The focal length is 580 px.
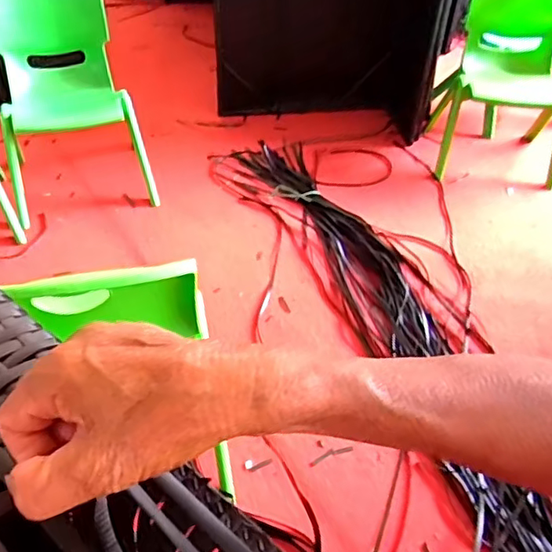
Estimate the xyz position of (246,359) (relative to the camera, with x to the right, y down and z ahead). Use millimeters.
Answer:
(-12, 33, 226)

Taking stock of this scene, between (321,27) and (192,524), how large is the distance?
75.06 inches

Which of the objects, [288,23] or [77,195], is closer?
[77,195]

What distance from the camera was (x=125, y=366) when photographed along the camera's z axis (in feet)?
0.716

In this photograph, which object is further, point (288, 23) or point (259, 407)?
point (288, 23)

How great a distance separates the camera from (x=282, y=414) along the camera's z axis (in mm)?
220

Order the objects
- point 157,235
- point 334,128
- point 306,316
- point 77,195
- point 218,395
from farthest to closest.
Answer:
point 334,128 → point 77,195 → point 157,235 → point 306,316 → point 218,395

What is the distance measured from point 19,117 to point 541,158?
1382 mm

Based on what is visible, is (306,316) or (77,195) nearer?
(306,316)

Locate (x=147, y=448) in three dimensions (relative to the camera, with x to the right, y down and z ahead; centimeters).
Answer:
(-4.8, 6.4, 21.1)

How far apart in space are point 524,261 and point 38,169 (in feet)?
4.513

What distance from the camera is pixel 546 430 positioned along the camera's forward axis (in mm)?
242

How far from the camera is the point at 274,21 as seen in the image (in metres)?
1.945

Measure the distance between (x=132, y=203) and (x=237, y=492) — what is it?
0.904 m

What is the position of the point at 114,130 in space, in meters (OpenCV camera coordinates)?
(-0.515, -0.462, 1.843)

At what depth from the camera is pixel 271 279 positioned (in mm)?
1373

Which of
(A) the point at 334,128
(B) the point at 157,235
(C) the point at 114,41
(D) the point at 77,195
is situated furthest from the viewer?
(C) the point at 114,41

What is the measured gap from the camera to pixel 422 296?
4.324 feet

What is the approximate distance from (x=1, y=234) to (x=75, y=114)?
1.207 feet

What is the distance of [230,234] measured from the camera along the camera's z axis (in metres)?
1.470

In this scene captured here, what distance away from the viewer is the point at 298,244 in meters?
1.468

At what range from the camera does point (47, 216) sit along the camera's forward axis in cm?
154.5

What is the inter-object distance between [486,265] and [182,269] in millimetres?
948
